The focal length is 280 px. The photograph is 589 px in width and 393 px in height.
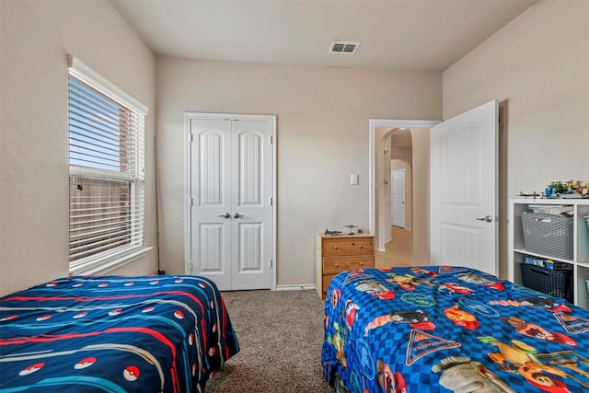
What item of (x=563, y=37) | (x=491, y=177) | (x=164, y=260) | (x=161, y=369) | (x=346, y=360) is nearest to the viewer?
(x=161, y=369)

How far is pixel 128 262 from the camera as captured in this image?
255 cm

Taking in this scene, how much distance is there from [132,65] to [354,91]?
8.13ft

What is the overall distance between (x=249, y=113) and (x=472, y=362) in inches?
124

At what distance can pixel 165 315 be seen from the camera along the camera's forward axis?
44.6 inches

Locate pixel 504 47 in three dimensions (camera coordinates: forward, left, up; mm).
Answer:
(2648, -2014, 1428)

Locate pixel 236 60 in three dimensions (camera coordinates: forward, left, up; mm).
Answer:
(3279, 693, 1615)

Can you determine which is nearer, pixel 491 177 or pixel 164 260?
pixel 491 177

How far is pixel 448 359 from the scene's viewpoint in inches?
31.3

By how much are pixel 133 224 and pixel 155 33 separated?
1923 mm

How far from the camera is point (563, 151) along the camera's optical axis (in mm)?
2119

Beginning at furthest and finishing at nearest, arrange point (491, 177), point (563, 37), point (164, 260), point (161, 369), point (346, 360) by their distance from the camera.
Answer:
point (164, 260)
point (491, 177)
point (563, 37)
point (346, 360)
point (161, 369)

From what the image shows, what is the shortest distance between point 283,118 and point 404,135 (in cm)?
556

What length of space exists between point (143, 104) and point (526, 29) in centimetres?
367

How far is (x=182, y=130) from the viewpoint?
3266mm

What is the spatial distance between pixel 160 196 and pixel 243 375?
2.24m

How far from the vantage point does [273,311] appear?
2.74 meters

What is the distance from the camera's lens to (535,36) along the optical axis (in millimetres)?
2336

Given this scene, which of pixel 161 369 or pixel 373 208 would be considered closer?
pixel 161 369

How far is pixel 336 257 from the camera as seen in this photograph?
3.14 meters

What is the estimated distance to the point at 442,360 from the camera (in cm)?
79

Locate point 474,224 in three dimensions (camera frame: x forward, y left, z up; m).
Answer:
(2.79, -1.82, -0.28)

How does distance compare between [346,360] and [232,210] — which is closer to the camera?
[346,360]
